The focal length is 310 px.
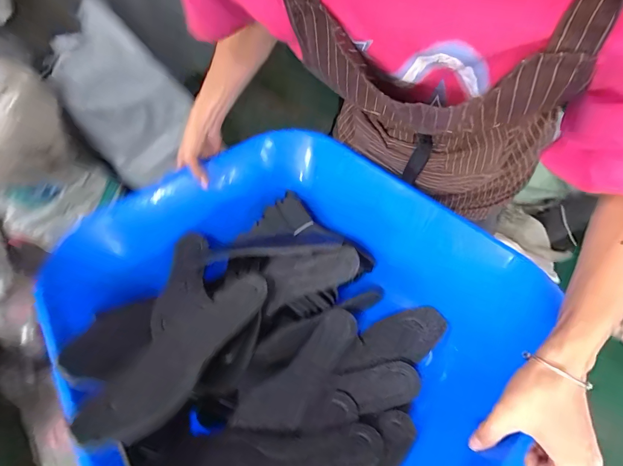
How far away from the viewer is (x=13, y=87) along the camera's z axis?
0.839 m

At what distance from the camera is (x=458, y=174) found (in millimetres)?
469

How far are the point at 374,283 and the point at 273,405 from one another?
25.8 cm

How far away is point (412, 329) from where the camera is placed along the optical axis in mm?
504

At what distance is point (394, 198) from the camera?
55.4 cm

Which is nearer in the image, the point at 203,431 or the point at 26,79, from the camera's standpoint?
the point at 203,431

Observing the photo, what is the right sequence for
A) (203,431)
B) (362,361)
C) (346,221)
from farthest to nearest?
(346,221) > (362,361) > (203,431)

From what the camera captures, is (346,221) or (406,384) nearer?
(406,384)

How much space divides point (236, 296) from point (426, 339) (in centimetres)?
30.2

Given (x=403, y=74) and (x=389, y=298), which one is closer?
(x=403, y=74)

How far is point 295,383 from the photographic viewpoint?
0.432m

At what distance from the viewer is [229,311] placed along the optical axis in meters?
0.422

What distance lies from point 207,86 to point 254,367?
42.5 cm

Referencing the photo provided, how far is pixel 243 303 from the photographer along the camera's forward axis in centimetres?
42.7

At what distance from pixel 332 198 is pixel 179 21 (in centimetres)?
161.7

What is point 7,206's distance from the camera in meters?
0.994

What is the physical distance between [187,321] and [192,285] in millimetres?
83

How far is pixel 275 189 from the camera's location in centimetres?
62.1

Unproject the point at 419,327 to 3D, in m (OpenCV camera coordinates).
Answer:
(0.174, 0.153, 0.501)

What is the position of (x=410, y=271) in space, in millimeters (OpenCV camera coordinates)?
(170, 66, 531)

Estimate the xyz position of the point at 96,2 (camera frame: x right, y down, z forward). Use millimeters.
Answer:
(-716, -769, 1026)

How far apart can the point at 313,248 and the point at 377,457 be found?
279 mm

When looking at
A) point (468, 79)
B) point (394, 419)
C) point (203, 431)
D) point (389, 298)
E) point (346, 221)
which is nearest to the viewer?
point (468, 79)
